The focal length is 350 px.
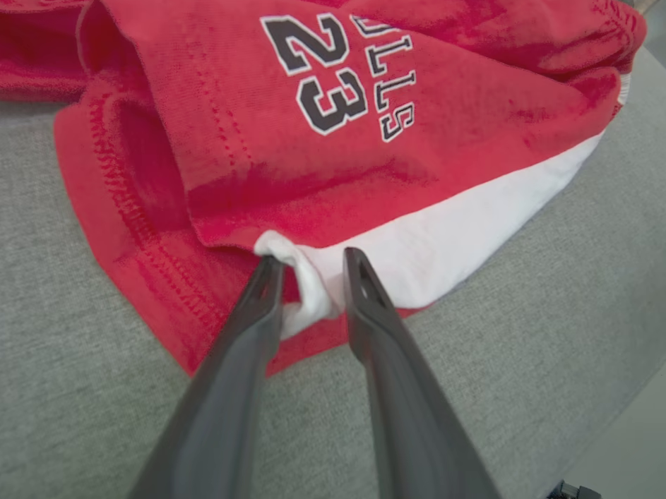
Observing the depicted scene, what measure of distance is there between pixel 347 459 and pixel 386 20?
0.535ft

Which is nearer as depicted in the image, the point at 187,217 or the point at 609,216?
the point at 187,217

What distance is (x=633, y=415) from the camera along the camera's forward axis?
0.182 meters

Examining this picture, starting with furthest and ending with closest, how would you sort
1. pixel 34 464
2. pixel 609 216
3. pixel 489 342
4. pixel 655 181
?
pixel 655 181, pixel 609 216, pixel 489 342, pixel 34 464

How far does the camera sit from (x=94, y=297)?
94 mm

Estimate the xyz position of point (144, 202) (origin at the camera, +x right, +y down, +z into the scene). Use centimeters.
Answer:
(-5.4, -1.4, 9.4)

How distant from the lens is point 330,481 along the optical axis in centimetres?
10.8

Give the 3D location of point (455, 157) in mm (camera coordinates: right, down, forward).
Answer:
(55, -42, 159)

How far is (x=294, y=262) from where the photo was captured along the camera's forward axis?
98 mm

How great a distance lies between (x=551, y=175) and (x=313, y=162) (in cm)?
13.5

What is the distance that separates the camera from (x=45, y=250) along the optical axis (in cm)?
9.3

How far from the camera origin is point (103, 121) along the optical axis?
0.083 meters

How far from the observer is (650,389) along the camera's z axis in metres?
0.193

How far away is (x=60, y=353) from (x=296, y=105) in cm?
9.6

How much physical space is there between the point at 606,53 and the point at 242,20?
19.5 cm

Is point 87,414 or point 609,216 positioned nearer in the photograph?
point 87,414

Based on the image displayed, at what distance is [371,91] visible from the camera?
0.122 metres

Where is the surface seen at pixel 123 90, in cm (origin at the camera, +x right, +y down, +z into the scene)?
(-5.6, -4.3, 8.5)

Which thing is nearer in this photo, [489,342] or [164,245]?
[164,245]

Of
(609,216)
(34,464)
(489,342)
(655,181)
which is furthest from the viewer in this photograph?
(655,181)

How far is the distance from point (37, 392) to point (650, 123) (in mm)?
423

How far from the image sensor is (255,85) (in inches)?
3.52

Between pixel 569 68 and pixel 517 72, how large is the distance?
4.0 centimetres
